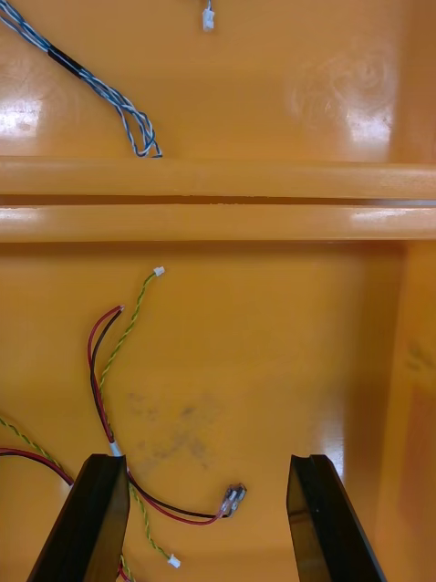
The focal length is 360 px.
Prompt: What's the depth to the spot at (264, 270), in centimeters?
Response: Looks like 22.2 centimeters.

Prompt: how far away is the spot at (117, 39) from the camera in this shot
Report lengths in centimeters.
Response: That's 19.0 centimeters.

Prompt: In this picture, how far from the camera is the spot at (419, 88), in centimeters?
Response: Looks like 21.0 centimeters.

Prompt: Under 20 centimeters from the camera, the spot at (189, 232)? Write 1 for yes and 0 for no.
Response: 1

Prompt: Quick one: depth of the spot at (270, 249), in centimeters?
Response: Estimated at 22.0 centimeters.

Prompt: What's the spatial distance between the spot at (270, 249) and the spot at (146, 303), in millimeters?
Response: I get 82 millimeters.

